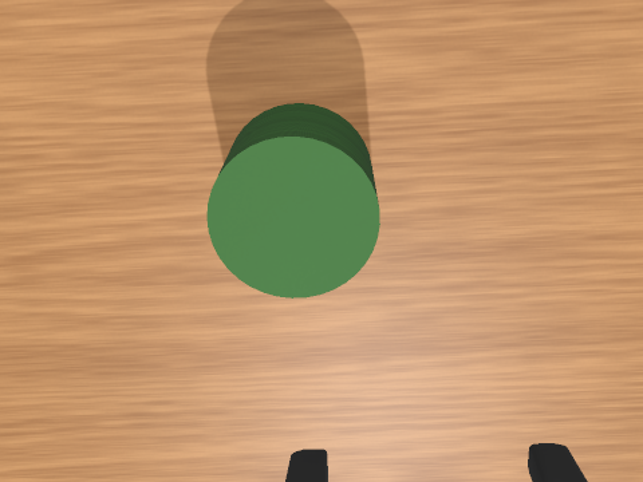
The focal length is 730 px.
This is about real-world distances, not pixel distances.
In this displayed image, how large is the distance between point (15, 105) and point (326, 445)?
13.4cm

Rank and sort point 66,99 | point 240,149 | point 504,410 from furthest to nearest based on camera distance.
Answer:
point 504,410
point 66,99
point 240,149

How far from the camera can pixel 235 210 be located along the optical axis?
6.44 inches

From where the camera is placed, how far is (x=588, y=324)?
0.695ft

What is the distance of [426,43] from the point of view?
0.597 feet

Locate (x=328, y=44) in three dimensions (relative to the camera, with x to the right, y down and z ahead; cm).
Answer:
(0.2, -4.9, 18.2)

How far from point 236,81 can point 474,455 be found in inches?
5.38

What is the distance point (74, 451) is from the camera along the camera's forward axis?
23.2 centimetres

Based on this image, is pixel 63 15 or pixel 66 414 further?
pixel 66 414

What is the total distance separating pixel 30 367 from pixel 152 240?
0.058 metres

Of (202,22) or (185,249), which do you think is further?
(185,249)

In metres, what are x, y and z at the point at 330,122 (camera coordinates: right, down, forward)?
(0.002, -0.029, 0.176)

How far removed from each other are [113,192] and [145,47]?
0.040m

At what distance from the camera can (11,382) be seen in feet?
0.728

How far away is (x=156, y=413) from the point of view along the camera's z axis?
0.226m

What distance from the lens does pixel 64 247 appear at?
204mm

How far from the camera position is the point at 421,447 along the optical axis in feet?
0.753

